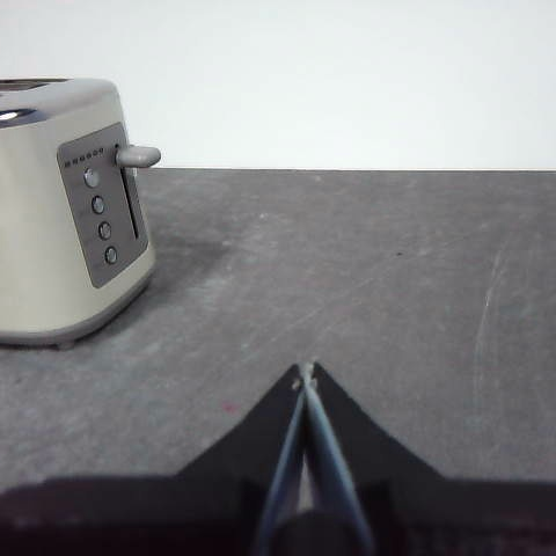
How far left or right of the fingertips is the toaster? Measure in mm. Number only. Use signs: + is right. -179
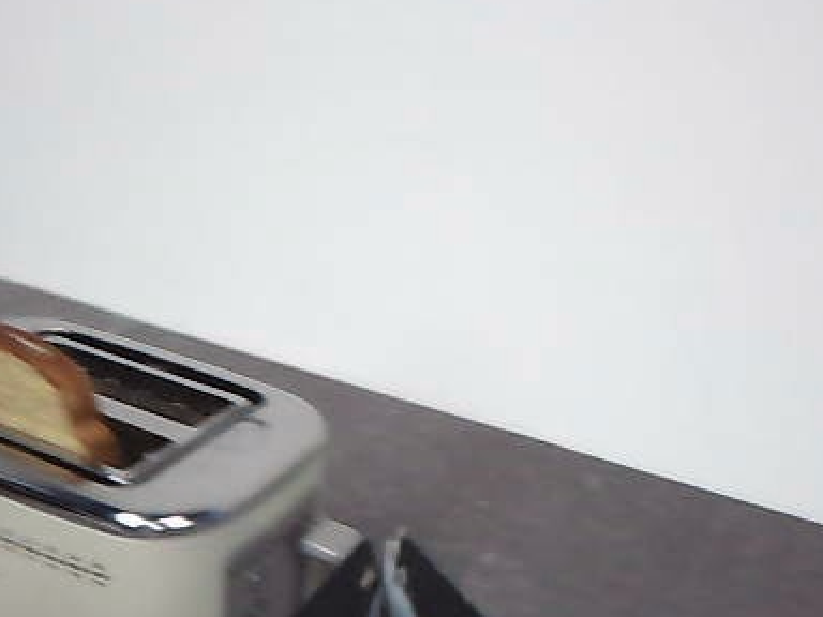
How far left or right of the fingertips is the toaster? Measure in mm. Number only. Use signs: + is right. -141
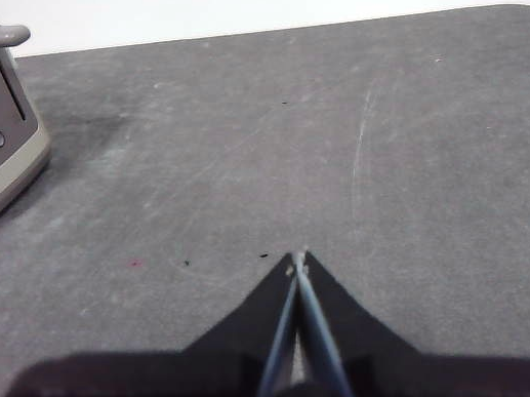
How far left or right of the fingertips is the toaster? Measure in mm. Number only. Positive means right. -233
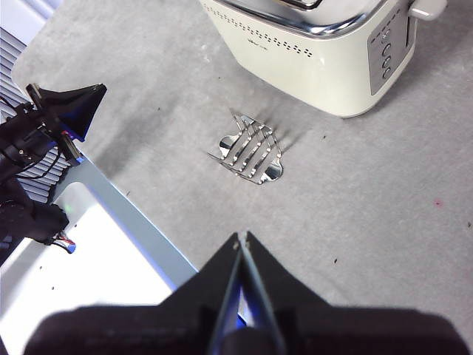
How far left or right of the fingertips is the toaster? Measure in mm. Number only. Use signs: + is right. 88
